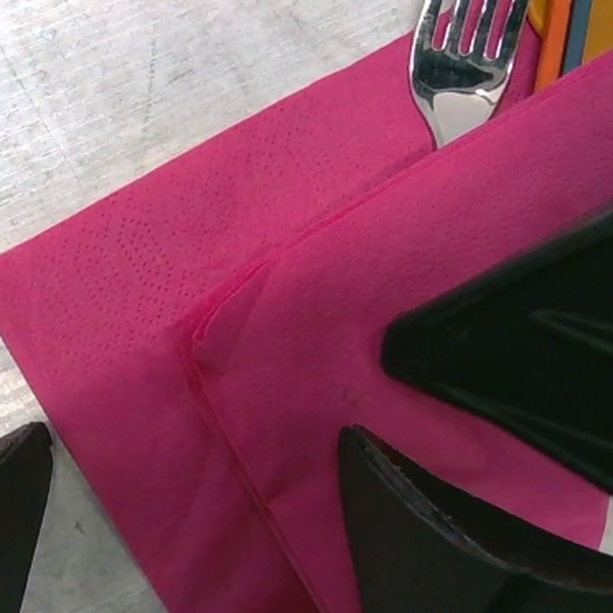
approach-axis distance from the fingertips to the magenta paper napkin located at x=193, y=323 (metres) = 0.022
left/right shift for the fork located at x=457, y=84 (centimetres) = right: 6.5
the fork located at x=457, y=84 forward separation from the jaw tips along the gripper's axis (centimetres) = 7.8
